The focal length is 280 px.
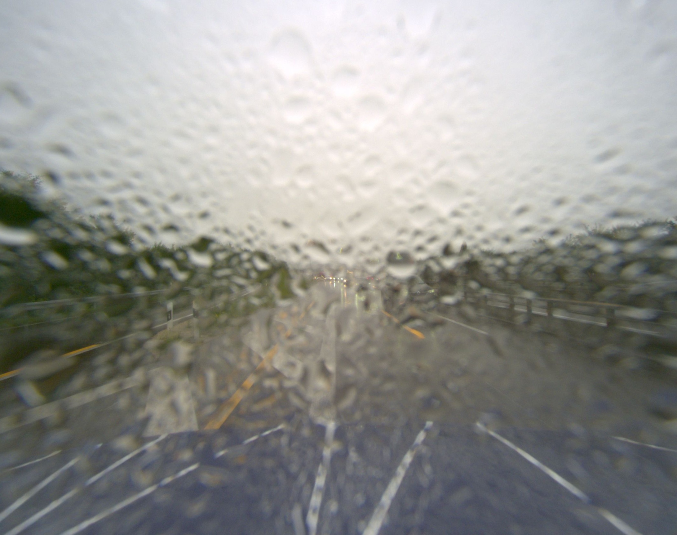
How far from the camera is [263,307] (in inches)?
562

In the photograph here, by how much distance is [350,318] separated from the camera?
35.8 ft

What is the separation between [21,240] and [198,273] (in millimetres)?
30793

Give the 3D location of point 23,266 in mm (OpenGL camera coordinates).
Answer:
(-18060, 40, -15928)

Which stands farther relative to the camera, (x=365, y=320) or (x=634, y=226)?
(x=634, y=226)

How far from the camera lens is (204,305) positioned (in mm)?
18939

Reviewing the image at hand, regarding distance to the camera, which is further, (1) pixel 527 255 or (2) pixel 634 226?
(1) pixel 527 255

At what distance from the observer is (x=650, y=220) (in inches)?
1438

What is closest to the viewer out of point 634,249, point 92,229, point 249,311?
point 249,311

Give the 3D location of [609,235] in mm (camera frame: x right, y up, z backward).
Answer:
(38506, 4386, -40934)

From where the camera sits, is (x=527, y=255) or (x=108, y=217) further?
(x=527, y=255)

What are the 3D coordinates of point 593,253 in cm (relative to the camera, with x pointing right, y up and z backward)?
(3834, 198, -4314)

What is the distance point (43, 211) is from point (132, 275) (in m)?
9.86

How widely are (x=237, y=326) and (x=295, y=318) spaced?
7.52 feet

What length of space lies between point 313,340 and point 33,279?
18234mm

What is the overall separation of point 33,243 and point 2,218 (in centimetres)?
289

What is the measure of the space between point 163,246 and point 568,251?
60942 millimetres

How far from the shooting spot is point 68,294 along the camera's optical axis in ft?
59.6

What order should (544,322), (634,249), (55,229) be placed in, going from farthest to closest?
(634,249)
(55,229)
(544,322)

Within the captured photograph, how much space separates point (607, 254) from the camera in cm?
4054

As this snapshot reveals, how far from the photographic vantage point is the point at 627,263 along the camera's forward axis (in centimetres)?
3719

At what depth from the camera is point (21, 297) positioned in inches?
662

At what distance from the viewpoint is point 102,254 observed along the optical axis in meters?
21.6
